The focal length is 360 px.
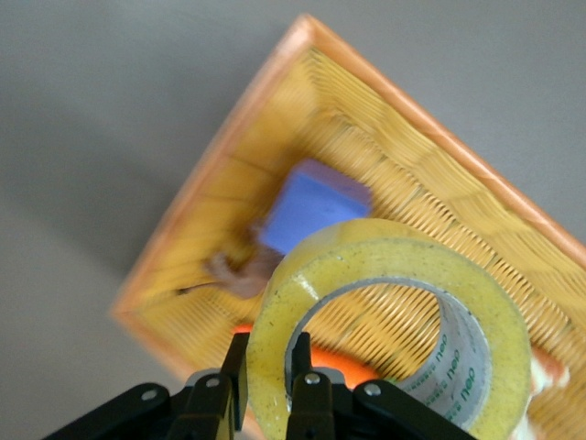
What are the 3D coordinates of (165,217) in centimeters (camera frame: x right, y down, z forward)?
(-12.5, -0.4, 34.0)

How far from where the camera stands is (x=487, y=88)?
274mm

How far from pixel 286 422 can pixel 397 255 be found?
8.0cm

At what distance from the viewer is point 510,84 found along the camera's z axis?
0.271 meters

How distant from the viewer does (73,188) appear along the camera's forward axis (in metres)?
0.349

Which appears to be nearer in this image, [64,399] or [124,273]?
[124,273]

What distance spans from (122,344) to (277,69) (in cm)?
32.5

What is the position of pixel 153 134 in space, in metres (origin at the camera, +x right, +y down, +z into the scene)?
(-0.130, -0.080, 0.324)

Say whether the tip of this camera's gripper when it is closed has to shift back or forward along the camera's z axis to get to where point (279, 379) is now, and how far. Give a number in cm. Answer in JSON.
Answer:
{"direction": "back", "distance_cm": 2.5}

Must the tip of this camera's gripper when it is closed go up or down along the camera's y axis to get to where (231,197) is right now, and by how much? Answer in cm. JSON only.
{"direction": "up", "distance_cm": 8.0}

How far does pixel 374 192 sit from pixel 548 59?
0.528 ft

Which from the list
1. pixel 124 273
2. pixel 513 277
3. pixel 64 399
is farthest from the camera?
pixel 64 399

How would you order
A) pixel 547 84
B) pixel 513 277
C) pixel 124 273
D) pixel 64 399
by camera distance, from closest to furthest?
pixel 547 84, pixel 513 277, pixel 124 273, pixel 64 399

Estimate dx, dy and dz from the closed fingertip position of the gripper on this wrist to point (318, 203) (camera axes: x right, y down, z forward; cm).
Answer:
(2.7, -7.3, 8.8)

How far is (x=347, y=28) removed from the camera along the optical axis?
28.1 cm

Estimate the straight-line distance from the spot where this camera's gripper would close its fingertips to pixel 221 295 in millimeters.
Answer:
192

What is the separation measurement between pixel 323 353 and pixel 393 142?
0.649ft

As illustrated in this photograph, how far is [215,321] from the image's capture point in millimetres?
340

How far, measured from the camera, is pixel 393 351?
1.086 ft

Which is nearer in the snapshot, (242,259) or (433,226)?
(433,226)

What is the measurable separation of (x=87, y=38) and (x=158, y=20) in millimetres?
71

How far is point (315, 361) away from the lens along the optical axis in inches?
12.68

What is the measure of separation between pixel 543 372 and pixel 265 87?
0.307 m

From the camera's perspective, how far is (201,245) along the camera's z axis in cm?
31.6

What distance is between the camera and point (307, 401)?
10.3cm

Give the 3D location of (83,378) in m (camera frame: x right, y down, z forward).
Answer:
(-0.238, 0.176, 0.395)
